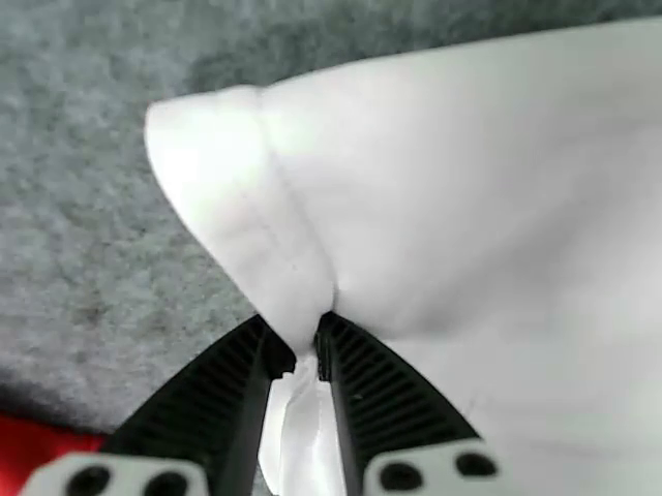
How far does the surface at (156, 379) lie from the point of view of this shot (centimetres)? Approx. 13.0 cm.
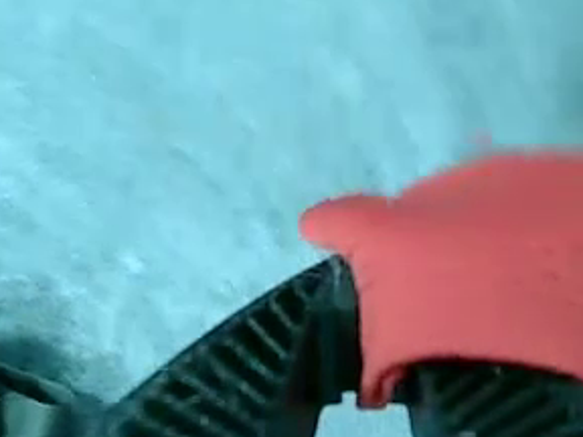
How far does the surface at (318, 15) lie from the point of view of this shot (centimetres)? Approx. 27.7 cm.
